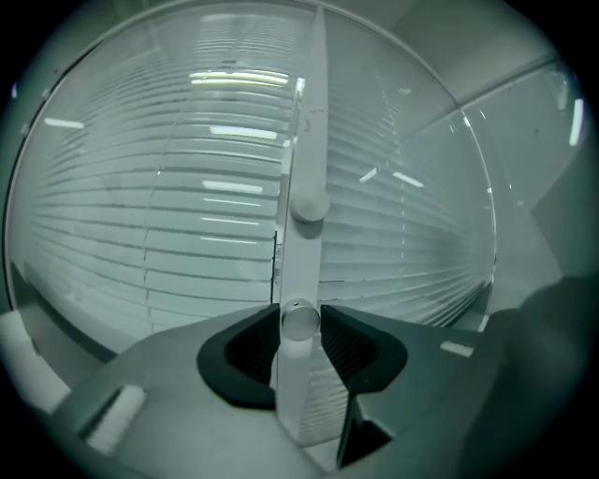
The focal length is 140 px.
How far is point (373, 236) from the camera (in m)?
0.165
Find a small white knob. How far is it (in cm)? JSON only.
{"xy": [311, 203], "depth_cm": 10.7}
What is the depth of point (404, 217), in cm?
18.4
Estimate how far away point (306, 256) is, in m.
0.118
